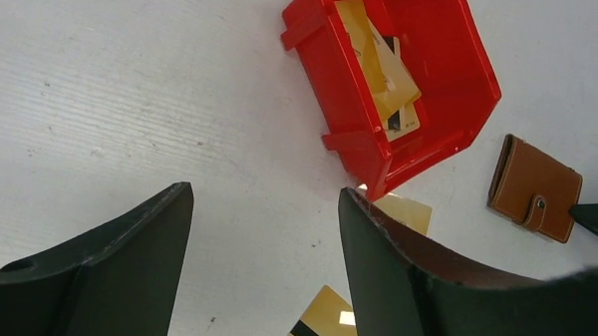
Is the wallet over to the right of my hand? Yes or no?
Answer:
yes
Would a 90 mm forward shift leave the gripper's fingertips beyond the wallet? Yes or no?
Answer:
no
